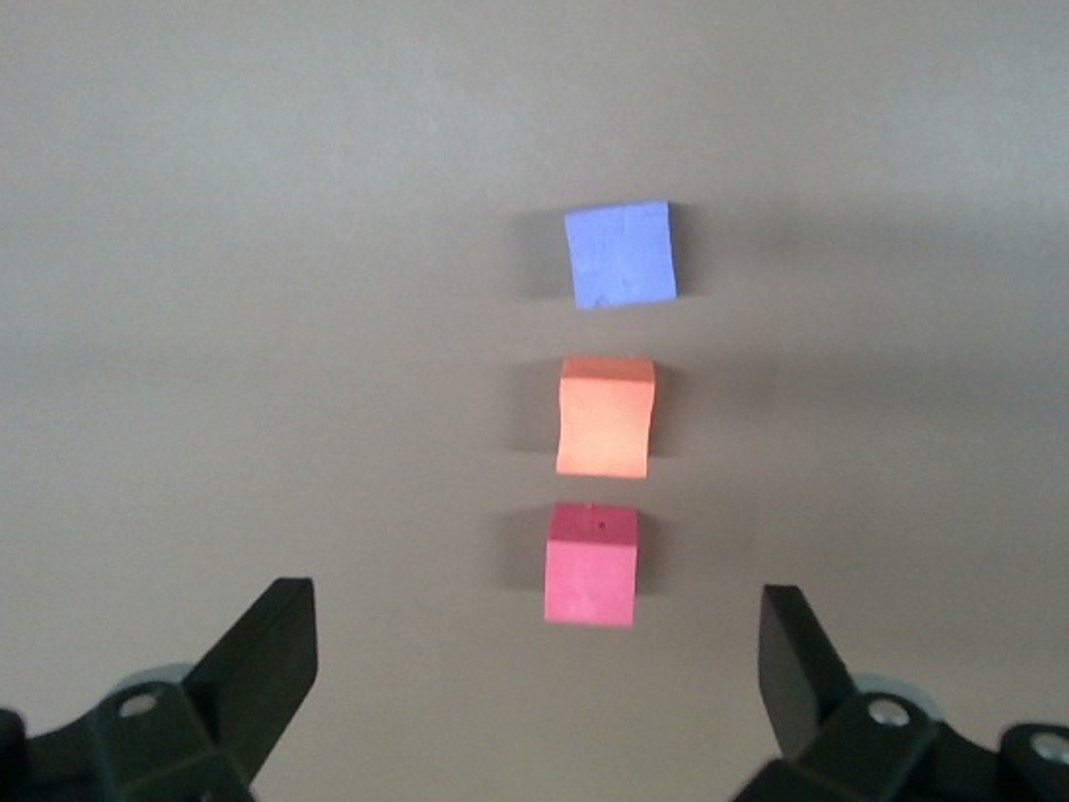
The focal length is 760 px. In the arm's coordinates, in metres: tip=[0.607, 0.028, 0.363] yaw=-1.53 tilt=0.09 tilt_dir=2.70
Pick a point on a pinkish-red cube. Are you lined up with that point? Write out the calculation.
Pinkish-red cube: pixel (590, 549)
Going straight down, the gripper lands at: (594, 341)
Offset right in the image ≈ -0.004 m
Offset up in the image ≈ -0.130 m
Image right, in the arm's axes = (cos(yaw), sin(yaw)) = (cos(-1.53), sin(-1.53)) = (0.041, -0.999)
Image up, in the arm's axes = (-sin(yaw), cos(yaw)) = (0.999, 0.041)
Move = offset right × image right + offset up × image up = -0.004 × (0.041, -0.999) + (-0.130) × (0.999, 0.041) = (-0.130, -0.001) m
Goal = tip + move = (0.607, 0.028) + (-0.130, -0.001) = (0.477, 0.027) m
Length of the move = √((-0.130)² + (-0.001)²) = 0.130 m
Lined up (within 0.02 m)? 0.130 ≥ 0.02, so no
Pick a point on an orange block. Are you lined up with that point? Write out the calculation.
Orange block: pixel (604, 392)
Going straight down, the gripper lands at: (594, 341)
Offset right in the image ≈ 0.007 m
Offset up in the image ≈ -0.022 m
Image right, in the arm's axes = (cos(yaw), sin(yaw)) = (cos(-1.53), sin(-1.53)) = (0.041, -0.999)
Image up, in the arm's axes = (-sin(yaw), cos(yaw)) = (0.999, 0.041)
Move = offset right × image right + offset up × image up = 0.007 × (0.041, -0.999) + (-0.022) × (0.999, 0.041) = (-0.022, -0.008) m
Goal = tip + move = (0.607, 0.028) + (-0.022, -0.008) = (0.585, 0.020) m
Length of the move = √((-0.022)² + (-0.008)²) = 0.023 m
Lined up (within 0.02 m)? 0.023 ≥ 0.02, so no
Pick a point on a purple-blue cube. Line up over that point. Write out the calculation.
Purple-blue cube: pixel (616, 242)
Going straight down, the gripper lands at: (594, 341)
Offset right in the image ≈ 0.016 m
Offset up in the image ≈ 0.070 m
Image right, in the arm's axes = (cos(yaw), sin(yaw)) = (cos(-1.53), sin(-1.53)) = (0.041, -0.999)
Image up, in the arm's axes = (-sin(yaw), cos(yaw)) = (0.999, 0.041)
Move = offset right × image right + offset up × image up = 0.016 × (0.041, -0.999) + 0.070 × (0.999, 0.041) = (0.071, -0.013) m
Goal = tip + move = (0.607, 0.028) + (0.071, -0.013) = (0.678, 0.015) m
Length of the move = √(0.071² + (-0.013)²) = 0.072 m
Lined up already (within 0.02 m)? 0.072 ≥ 0.02, so no
